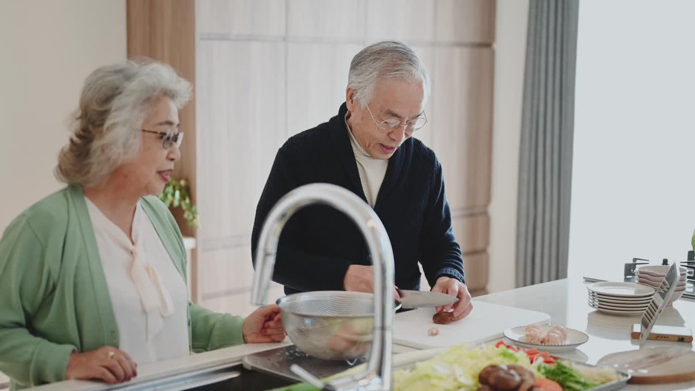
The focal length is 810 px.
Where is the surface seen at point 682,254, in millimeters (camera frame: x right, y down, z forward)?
(1915, 340, 4629)

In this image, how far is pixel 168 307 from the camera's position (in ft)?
6.48

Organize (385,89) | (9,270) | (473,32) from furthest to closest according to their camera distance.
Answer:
(473,32) → (385,89) → (9,270)

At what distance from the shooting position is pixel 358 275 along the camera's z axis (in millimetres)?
2197

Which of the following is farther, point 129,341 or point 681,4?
point 681,4

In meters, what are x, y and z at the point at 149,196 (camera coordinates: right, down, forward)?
(-0.52, 0.00, 2.11)

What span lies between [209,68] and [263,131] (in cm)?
47

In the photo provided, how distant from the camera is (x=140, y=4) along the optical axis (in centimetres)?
418

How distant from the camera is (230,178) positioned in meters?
4.19

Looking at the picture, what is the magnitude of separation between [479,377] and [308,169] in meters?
1.03

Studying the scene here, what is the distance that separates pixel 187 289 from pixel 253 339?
0.22 metres

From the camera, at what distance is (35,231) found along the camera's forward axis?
70.5 inches

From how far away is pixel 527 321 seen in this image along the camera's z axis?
7.29 feet

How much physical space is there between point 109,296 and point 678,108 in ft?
12.4

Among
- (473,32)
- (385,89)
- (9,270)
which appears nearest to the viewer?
(9,270)

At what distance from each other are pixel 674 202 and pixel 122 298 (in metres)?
3.70

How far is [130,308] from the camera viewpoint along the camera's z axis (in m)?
1.91

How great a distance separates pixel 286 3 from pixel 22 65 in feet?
4.50

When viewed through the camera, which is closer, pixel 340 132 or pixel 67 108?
pixel 340 132

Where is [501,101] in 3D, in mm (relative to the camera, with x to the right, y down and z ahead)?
(1046, -640, 5496)

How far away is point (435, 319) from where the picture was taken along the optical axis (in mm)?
2191

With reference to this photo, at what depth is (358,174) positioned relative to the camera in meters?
2.44

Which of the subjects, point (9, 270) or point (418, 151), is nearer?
point (9, 270)
